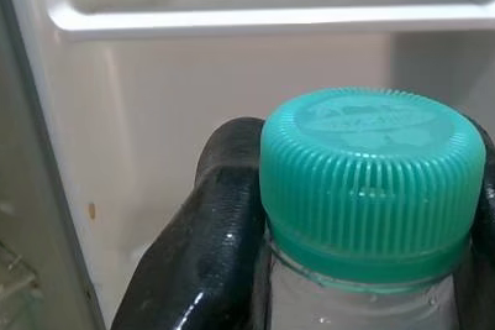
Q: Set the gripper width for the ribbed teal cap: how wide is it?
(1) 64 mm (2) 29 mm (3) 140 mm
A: (2) 29 mm
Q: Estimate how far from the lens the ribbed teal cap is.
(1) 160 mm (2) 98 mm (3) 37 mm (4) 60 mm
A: (4) 60 mm
